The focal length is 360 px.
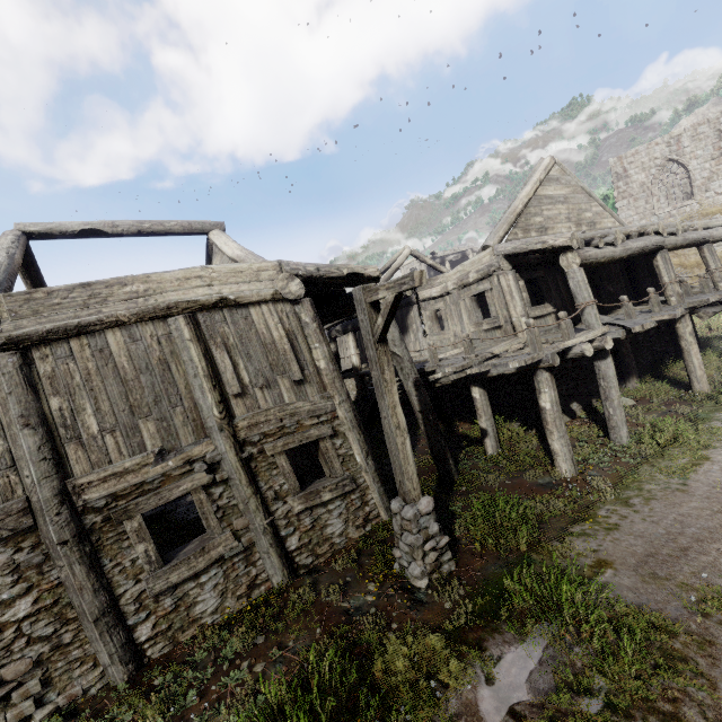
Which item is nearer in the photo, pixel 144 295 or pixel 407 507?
pixel 407 507

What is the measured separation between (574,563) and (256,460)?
5.38 m

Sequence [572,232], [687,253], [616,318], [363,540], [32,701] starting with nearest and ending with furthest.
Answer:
[32,701], [363,540], [572,232], [616,318], [687,253]

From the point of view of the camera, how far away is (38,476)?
5.03 metres

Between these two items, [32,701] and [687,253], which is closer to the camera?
[32,701]

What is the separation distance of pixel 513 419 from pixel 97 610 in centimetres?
1129

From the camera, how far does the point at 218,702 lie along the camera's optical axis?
450 centimetres

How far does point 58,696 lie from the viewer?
4.89 m

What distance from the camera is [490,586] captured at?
5.34m

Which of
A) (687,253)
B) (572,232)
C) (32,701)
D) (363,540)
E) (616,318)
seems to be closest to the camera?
(32,701)

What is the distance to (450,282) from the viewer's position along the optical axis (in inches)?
520

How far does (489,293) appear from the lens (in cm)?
1179

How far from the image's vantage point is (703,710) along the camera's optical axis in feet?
10.6

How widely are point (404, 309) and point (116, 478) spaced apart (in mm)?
12722

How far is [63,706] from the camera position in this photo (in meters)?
4.91

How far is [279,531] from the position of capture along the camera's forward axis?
6.64 m

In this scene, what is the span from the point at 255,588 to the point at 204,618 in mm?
850

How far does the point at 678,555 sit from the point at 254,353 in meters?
7.30

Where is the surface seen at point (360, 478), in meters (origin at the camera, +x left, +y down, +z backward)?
(0.01, 2.51, -7.69)

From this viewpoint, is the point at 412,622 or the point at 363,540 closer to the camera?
the point at 412,622

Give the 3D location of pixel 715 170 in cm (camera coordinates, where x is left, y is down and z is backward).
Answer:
(-2076, -1112, -2112)

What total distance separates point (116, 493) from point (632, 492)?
897 cm

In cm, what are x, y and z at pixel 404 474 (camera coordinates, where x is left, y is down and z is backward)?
(-70, 182, -580)
